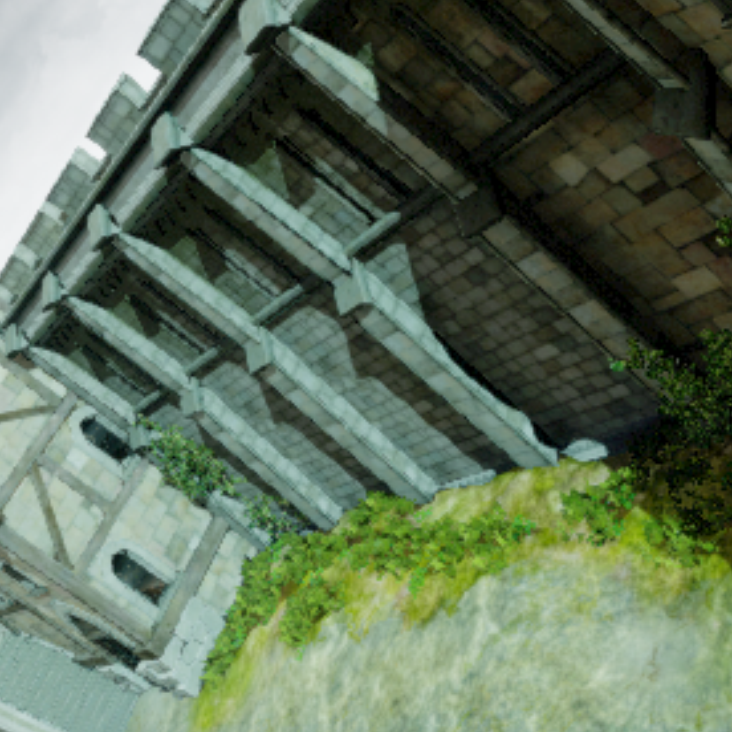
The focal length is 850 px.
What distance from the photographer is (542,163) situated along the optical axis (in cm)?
1294

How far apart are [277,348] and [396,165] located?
6278 millimetres

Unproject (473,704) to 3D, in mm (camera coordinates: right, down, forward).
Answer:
(1549, 5141, 15002)

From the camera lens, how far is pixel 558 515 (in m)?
16.5

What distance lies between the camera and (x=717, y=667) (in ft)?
40.9

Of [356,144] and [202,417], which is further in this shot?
[202,417]

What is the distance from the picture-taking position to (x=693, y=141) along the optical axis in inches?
394

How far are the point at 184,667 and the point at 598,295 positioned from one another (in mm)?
15778

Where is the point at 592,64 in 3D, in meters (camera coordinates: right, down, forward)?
(3.00, -4.07, 11.28)

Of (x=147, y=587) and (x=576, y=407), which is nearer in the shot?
(x=576, y=407)

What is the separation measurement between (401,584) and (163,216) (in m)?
9.02

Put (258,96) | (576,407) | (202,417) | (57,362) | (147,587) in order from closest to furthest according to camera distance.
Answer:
(258,96) → (576,407) → (202,417) → (57,362) → (147,587)

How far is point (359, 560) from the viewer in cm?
2029

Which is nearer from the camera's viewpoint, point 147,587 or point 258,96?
point 258,96

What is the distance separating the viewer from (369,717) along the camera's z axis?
17.1m

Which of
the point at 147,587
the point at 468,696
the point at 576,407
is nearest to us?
the point at 468,696

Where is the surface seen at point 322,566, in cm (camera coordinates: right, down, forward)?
(-121, 462, 2178)

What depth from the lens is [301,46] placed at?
40.0 ft

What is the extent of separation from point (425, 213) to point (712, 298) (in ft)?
14.8

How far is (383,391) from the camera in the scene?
1873cm

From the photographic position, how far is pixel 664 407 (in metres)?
14.3

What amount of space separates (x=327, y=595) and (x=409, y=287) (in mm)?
8189

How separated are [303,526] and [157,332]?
6612 millimetres
